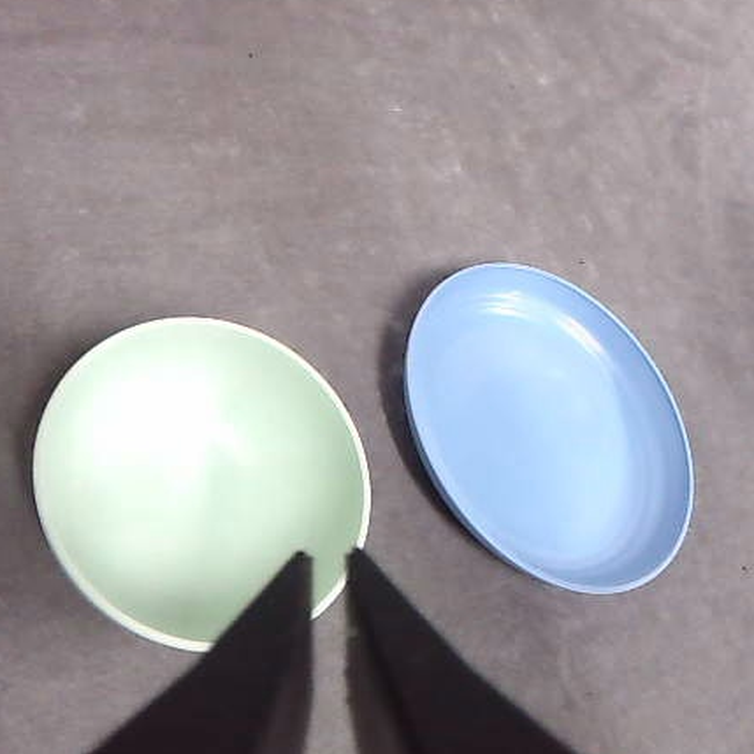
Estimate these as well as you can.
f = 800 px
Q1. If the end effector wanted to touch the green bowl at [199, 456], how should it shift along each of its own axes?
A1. Using the gripper's own axes, the move from the fingertips to the green bowl at [199, 456] is 6.2 cm left, 9.0 cm down and 22.8 cm forward.

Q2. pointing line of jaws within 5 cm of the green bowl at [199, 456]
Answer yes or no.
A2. No.

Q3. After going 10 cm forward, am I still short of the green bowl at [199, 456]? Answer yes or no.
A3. Yes.

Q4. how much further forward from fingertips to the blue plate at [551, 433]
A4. Roughly 33.1 cm ahead of the tips.

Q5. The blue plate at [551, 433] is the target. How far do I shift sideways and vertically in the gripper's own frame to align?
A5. Move the gripper 13.0 cm right and 12.5 cm down.

